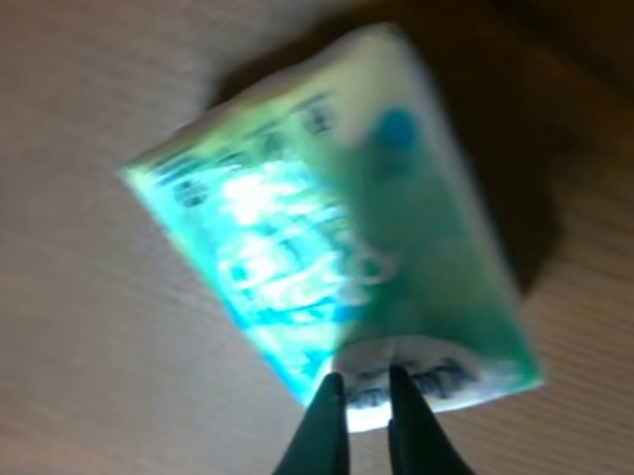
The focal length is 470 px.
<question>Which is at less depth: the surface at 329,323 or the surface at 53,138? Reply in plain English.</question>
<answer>The surface at 329,323, by the look of it.</answer>
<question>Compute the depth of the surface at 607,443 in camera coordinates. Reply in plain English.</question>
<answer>Roughly 13.2 centimeters.</answer>
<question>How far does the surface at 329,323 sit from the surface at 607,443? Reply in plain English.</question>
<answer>The distance is about 10.4 centimeters.</answer>
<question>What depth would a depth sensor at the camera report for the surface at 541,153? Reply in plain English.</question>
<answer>About 9.3 centimeters.</answer>
